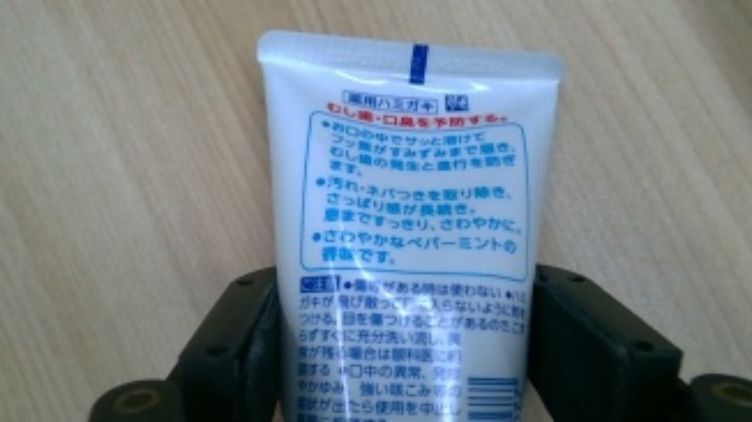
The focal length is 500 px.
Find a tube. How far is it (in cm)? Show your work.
Location: (409, 222)
Edges: (277, 287), (531, 287)
Size in the image = 531 − 277 = 254 px
Physical size ≈ 4.2 cm
Depth = focal length × physical size ÷ size in the image = 500 × 4.2 ÷ 254 = 8.3 cm
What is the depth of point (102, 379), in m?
0.108
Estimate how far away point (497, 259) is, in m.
0.080
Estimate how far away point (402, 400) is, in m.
0.077
